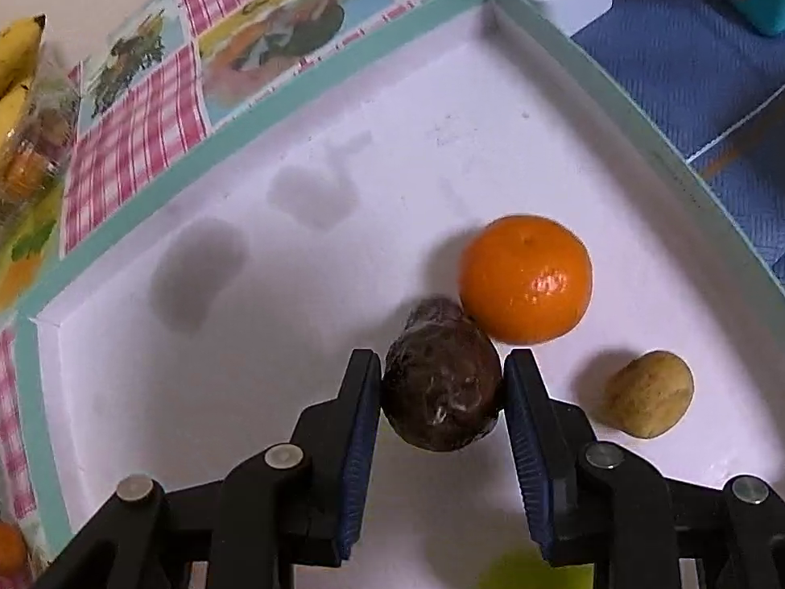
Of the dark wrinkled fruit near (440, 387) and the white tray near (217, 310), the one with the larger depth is the white tray.
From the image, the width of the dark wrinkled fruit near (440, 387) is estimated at 1.2 inches.
